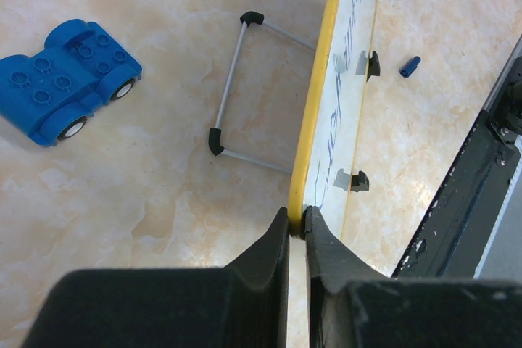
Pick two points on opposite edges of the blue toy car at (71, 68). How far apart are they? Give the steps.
True span: about 9.4 cm
Edges: (8, 119), (112, 37)
Apparent span = sqrt((112 - 8)^2 + (119 - 37)^2) = 132 px
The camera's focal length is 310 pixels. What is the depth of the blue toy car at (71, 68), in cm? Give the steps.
Distance = focal length * true span / apparent span = 310 * 9.4 / 132 = 22.1 cm
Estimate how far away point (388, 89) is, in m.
0.416
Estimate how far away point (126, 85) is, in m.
0.252
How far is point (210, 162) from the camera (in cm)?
29.1
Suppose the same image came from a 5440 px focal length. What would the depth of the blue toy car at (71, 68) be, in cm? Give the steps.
Distance = focal length * true span / apparent span = 5440 * 9.4 / 132 = 387.4 cm
